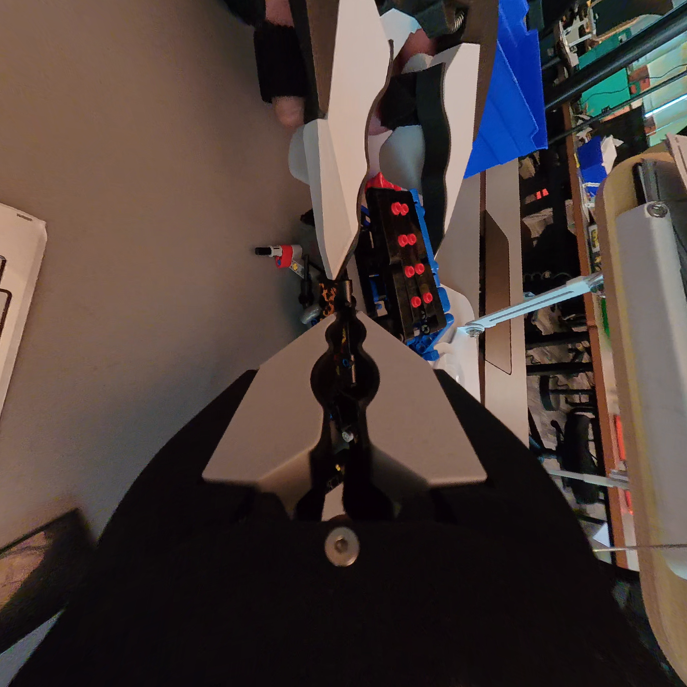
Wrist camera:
The photo places the surface at (26,340) at a depth of 0.12 m.
The depth of the surface at (351,242) is 0.14 m.
For the surface at (428,182) versus the surface at (686,53), the deeper object is the surface at (686,53).
In the real scene, the surface at (511,442) and the surface at (536,226) are separated by 3.10 m, point to point.
A string stretched from the surface at (26,340) to the surface at (351,242) would measure 0.14 m.
